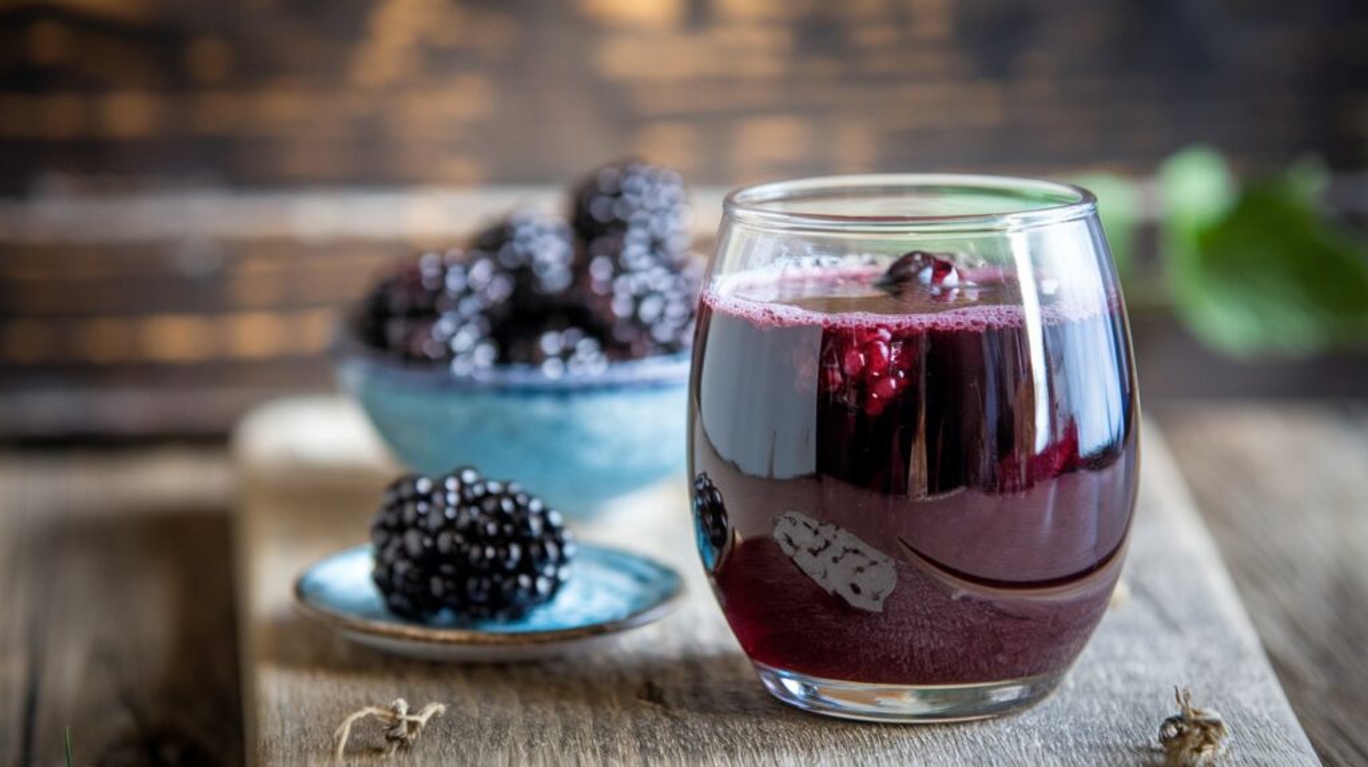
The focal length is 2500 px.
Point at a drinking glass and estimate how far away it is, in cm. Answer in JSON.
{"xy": [911, 437], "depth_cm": 41.2}
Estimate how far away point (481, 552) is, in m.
0.47
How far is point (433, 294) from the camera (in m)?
0.56
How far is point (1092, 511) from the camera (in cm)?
42.5
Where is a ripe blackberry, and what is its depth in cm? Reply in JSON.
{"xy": [466, 547], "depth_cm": 47.0}
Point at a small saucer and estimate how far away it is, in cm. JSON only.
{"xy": [529, 636], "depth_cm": 46.3}
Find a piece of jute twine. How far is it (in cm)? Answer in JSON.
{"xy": [392, 722], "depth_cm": 43.4}
